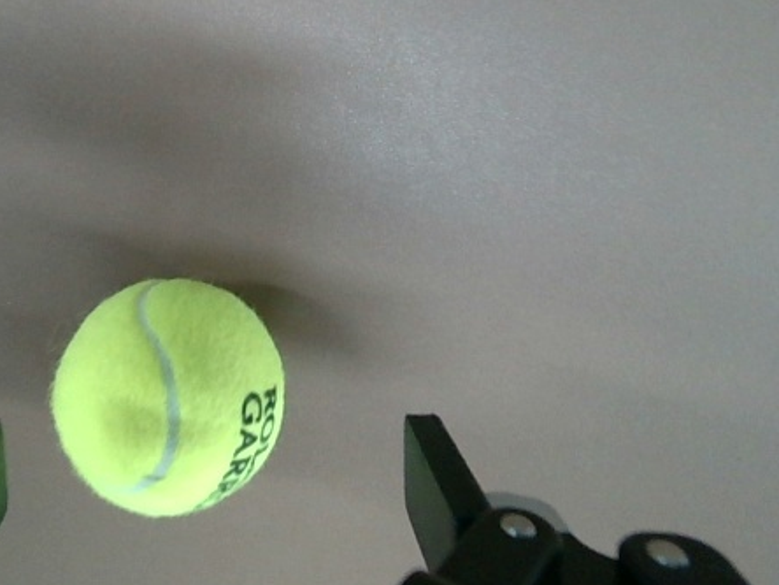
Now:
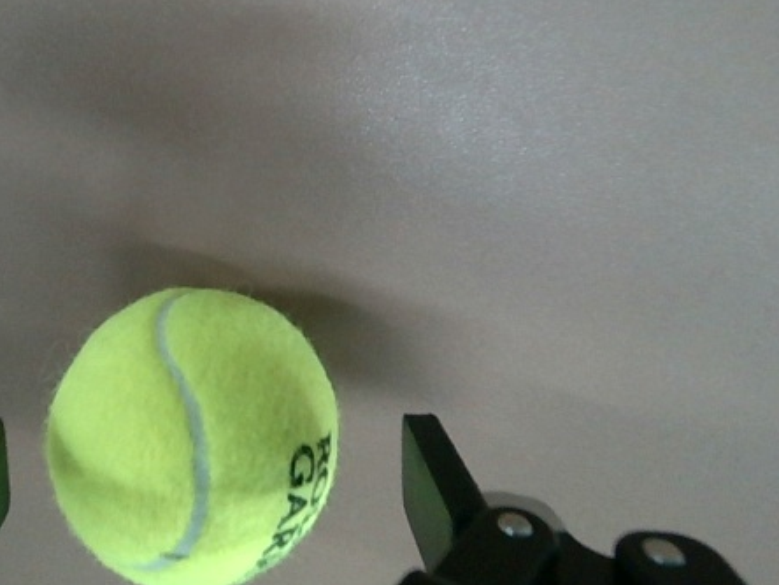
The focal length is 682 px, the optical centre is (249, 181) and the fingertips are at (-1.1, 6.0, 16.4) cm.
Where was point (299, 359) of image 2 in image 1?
[250, 329]
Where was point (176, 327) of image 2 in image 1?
[153, 305]
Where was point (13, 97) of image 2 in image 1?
[9, 119]
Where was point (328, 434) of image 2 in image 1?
[274, 387]
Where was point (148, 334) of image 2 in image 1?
[131, 311]
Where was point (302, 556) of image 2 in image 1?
[265, 494]
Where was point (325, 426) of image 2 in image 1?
[271, 380]
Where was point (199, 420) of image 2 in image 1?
[171, 372]
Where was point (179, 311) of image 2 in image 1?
[156, 294]
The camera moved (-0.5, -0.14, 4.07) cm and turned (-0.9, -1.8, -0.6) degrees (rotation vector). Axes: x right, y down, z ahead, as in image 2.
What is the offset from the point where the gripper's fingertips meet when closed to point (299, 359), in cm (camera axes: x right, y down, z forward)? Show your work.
Match in image 1: (250, 329)
Lens distortion: small
Without the rotation = (250, 329) rotated by (0.9, 1.8, 0.6) degrees = (270, 318)
Shift in y = 318 - 359 = -41 px
Pixels from centre = 318 - 181 = 137 px
Depth = (focal length * move down - pixels from centre * move ahead) / shift = (682 * (-0.14) - 137 * 4.07) / (-41) = (-95.48 - 557.59) / (-41) = -653.07 / (-41) = 15.9 cm
Right of the camera = (x - centre x) * depth / focal length = (299 - 249) * 15.9 / 682 = 1.2 cm
Down from the camera = (y - centre y) * depth / focal length = (359 - 181) * 15.9 / 682 = 4.1 cm
From the fingertips = (right, down, depth) - fingertips = (1.2, 4.1, 15.9) - (-1.1, 6.0, 16.4) = (2.3, -1.9, -0.5) cm
Between the fingers? no
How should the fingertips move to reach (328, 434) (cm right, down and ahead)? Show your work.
Match in image 1: (274, 387)
Lens distortion: small
Without the rotation = (274, 387) rotated by (0.9, 1.8, 0.6) degrees = (293, 376)
Shift in y = 376 - 434 = -58 px
Pixels from centre = 376 - 181 = 195 px
Depth = (focal length * move down - pixels from centre * move ahead) / shift = (682 * (-0.14) - 195 * 4.07) / (-58) = (-95.48 - 793.65) / (-58) = -889.13 / (-58) = 15.3 cm
Right of the camera = (x - centre x) * depth / focal length = (328 - 249) * 15.3 / 682 = 1.8 cm
Down from the camera = (y - centre y) * depth / focal length = (434 - 181) * 15.3 / 682 = 5.7 cm
From the fingertips = (right, down, depth) - fingertips = (1.8, 5.7, 15.3) - (-1.1, 6.0, 16.4) = (2.9, -0.3, -1.1) cm
Between the fingers? maybe
